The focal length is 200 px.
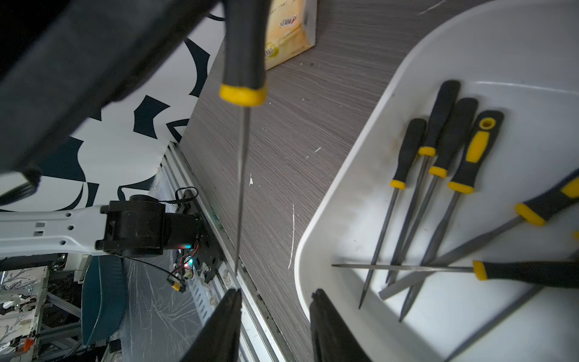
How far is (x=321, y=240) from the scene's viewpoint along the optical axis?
0.194 meters

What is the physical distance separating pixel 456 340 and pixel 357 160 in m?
0.146

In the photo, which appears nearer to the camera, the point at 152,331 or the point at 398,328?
the point at 398,328

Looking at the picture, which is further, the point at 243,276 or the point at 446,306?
the point at 243,276

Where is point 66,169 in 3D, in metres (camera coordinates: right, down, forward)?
(-0.519, -0.029, 0.493)

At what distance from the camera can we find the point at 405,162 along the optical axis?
178mm

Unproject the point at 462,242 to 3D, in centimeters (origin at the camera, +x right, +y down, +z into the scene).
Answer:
(14.3, 4.4, 15.8)

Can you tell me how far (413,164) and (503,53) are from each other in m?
0.088

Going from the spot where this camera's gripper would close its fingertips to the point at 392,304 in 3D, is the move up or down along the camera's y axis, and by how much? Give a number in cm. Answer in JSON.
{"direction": "down", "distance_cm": 5.2}

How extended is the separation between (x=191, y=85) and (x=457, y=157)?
0.592 m

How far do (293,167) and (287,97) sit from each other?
0.110 meters

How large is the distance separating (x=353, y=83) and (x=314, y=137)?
76 mm

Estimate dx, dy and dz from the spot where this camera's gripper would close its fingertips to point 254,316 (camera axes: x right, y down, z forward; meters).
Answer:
(-0.036, 0.129, 0.196)

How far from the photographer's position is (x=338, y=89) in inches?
10.44

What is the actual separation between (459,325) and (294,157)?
0.746ft

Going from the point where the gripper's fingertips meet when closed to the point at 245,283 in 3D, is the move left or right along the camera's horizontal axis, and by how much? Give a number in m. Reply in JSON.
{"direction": "left", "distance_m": 0.054}

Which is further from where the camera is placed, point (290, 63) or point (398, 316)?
point (290, 63)

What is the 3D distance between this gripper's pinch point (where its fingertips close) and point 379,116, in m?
0.138

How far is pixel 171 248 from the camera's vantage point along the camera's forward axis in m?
0.363

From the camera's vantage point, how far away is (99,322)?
1.752 feet

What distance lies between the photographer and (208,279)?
35.3 cm

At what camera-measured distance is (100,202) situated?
57.8 cm

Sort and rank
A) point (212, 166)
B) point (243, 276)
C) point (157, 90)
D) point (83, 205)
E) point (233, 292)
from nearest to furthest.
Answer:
1. point (233, 292)
2. point (243, 276)
3. point (212, 166)
4. point (157, 90)
5. point (83, 205)

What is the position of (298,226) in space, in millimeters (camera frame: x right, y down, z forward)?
(25, 55, 270)

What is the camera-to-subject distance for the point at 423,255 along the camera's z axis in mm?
172

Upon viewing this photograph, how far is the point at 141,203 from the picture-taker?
311mm

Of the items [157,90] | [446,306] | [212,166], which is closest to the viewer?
[446,306]
